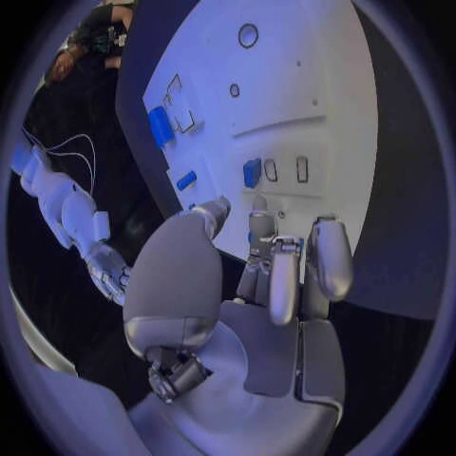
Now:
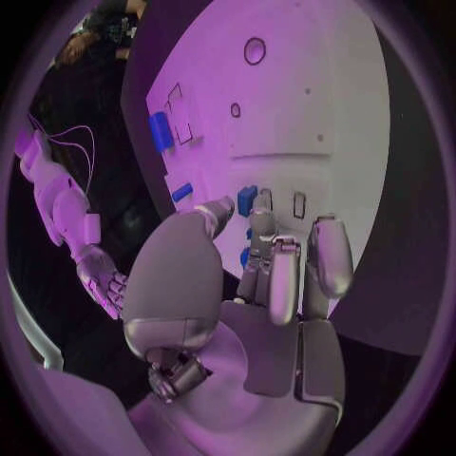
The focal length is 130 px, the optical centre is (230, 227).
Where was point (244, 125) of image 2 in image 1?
[243, 103]
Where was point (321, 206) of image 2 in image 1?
[323, 168]
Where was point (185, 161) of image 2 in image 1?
[187, 150]
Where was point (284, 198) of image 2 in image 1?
[287, 165]
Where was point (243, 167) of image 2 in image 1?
[246, 143]
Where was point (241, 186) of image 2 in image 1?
[246, 160]
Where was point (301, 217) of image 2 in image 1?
[305, 180]
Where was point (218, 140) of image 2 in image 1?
[219, 122]
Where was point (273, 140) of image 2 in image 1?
[272, 111]
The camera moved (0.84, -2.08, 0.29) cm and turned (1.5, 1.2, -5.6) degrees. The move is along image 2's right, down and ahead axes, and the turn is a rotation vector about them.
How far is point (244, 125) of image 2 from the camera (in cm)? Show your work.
Same point in image 1: (243, 103)
Lens distortion: too large to triangulate
Depth by eye ≈ 12.0 cm
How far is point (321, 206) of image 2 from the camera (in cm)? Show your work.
Same point in image 1: (323, 168)
Lens distortion: too large to triangulate
Depth by eye ≈ 10.8 cm
